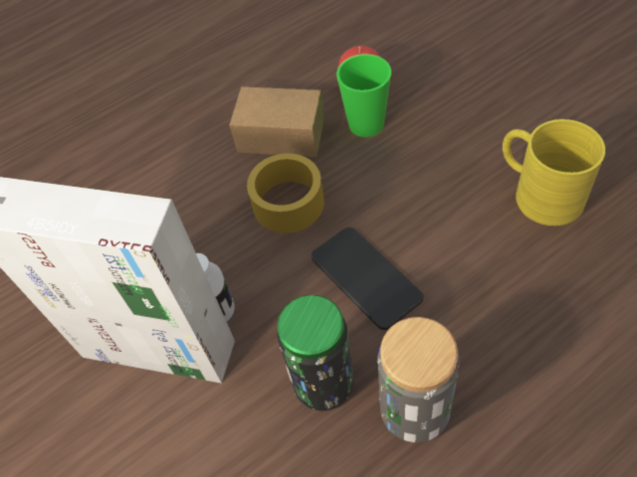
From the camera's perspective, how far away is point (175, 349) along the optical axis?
28.31 inches

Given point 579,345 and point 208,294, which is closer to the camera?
point 208,294

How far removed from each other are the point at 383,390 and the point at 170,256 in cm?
23.7

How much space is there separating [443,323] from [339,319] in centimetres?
19.9

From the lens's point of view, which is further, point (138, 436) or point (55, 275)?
point (138, 436)

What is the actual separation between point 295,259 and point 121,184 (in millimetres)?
287

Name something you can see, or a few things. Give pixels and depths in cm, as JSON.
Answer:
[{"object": "jar", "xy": [317, 352], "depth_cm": 62.6}, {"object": "box", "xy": [278, 121], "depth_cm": 92.1}]

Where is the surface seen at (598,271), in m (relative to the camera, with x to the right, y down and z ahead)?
(0.336, 0.040, 0.813)

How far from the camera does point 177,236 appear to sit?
0.599 metres

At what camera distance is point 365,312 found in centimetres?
80.3

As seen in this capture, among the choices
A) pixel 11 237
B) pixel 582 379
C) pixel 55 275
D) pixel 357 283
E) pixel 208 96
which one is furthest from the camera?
pixel 208 96

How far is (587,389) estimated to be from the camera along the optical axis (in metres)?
0.734

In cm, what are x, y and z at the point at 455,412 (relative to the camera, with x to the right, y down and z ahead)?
(14.8, 18.9, 73.3)

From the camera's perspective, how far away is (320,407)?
734 mm

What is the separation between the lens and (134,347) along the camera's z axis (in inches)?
29.22

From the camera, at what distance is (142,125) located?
3.355 feet

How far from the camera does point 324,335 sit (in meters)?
0.634

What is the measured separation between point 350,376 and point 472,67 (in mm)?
546
